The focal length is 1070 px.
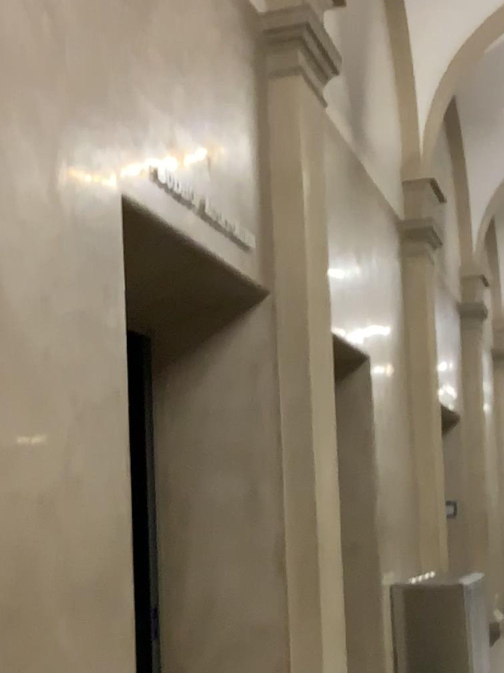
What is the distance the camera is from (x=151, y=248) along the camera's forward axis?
4.55 m

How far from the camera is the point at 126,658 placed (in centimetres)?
365

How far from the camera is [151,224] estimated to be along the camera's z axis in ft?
14.1

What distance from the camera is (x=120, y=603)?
12.0 feet

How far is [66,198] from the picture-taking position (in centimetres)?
356

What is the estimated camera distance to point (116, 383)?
3.78 m

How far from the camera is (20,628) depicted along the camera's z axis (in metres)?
3.00

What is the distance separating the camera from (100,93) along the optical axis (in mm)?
3917

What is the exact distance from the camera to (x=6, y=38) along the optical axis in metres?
3.28
